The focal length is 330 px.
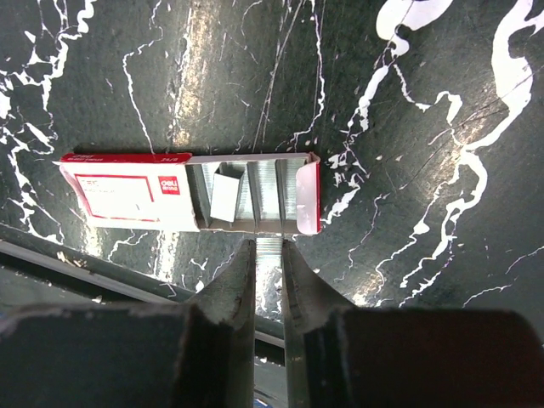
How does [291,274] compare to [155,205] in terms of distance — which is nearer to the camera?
[291,274]

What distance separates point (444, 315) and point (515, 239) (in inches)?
6.07

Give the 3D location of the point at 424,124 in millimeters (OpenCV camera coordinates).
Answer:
(60, -34, 134)

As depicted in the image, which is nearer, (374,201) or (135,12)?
(135,12)

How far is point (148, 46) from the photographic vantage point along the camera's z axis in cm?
13.6

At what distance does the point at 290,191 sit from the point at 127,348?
0.420ft

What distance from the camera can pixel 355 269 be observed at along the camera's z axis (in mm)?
182

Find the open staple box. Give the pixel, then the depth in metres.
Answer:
[127,191], 0.165 metres

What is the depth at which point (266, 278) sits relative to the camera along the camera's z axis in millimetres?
197

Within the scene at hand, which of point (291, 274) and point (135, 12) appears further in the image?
point (135, 12)

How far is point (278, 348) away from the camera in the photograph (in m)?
0.241

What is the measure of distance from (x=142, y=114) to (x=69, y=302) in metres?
0.173

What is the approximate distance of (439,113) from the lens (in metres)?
0.131

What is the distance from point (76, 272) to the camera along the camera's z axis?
0.247 m

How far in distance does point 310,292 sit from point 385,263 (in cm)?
10.1

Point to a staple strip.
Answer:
[269, 247]

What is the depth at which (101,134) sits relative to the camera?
0.163 meters

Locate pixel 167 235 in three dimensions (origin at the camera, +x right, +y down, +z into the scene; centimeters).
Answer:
(-6.2, 1.6, 19.2)

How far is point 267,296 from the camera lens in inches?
8.11
